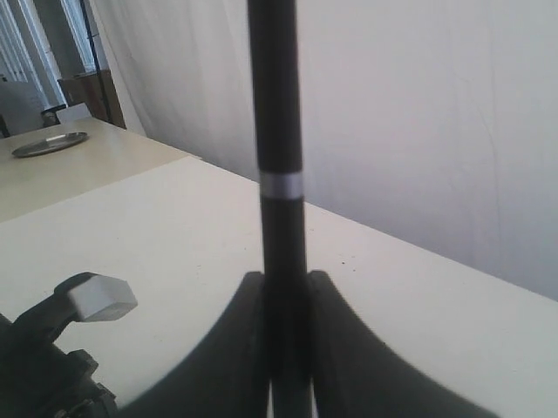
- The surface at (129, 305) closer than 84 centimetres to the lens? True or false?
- true
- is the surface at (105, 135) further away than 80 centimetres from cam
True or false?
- true
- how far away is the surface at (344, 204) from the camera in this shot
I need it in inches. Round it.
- approximately 29 inches
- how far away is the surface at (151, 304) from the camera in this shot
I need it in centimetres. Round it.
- approximately 50 centimetres
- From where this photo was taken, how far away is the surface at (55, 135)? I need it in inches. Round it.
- approximately 75 inches
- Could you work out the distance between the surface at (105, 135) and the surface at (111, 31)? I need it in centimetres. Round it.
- approximately 47 centimetres
